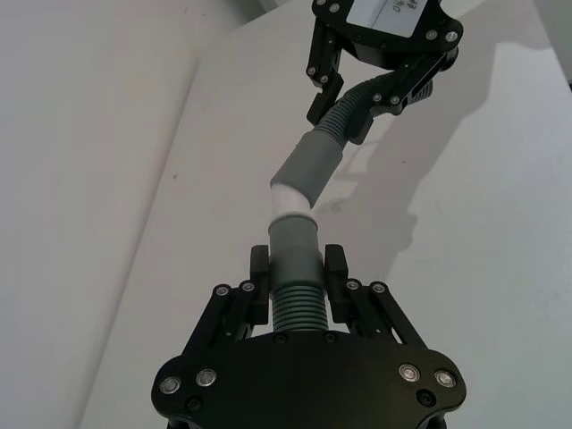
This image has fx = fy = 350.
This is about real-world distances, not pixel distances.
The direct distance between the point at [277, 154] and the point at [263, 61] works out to 190 mm.
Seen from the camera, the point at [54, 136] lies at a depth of 417 mm.
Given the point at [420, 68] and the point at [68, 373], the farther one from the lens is the point at [68, 373].
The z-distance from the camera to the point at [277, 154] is 407 mm.
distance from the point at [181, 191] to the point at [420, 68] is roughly 366 mm
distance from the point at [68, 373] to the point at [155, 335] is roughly 122 mm
